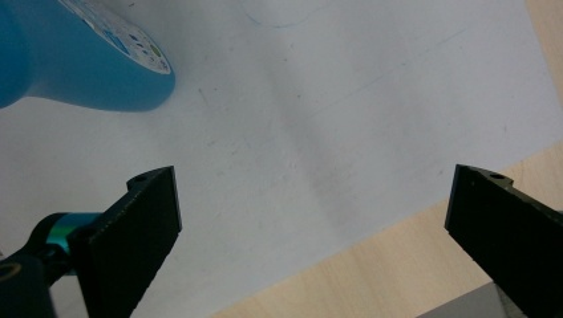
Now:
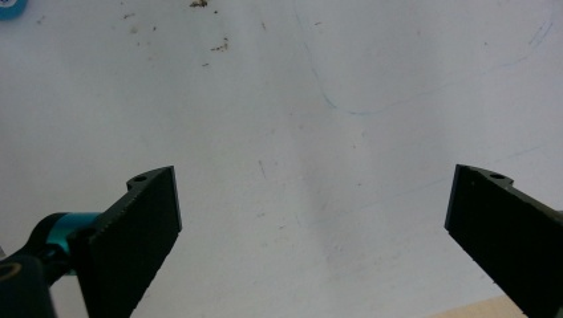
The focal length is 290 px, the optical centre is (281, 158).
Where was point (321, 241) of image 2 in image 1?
[275, 161]
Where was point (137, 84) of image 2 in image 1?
hidden
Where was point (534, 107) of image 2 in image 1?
out of view
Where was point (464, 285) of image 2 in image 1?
[425, 184]
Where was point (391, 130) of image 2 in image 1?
[317, 37]
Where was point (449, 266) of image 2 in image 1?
[406, 167]
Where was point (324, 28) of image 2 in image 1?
out of view
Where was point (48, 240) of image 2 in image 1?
on the gripper
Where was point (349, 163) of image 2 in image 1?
[285, 77]
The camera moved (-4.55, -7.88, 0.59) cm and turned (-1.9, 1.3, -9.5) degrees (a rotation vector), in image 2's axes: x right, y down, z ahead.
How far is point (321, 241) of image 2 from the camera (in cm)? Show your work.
Same point in image 1: (275, 161)
Lens distortion: small
Corrected for the turn = (275, 161) rotated by (1.9, -1.3, 9.5) degrees = (269, 150)
Shift in y = 150 − 241 = -91 px
Pixels from centre = 150 − 158 = -8 px
Depth = (focal length × move down − pixels from centre × move ahead) ÷ shift = (290 × (-7.88) − (-8) × 0.59) ÷ (-91) = (-2285.2 − (-4.72)) ÷ (-91) = -2280.48 ÷ (-91) = 25.1 cm
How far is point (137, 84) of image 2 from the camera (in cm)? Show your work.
Same point in image 1: hidden, so can't triangulate
Estimated depth ≈ 21.9 cm
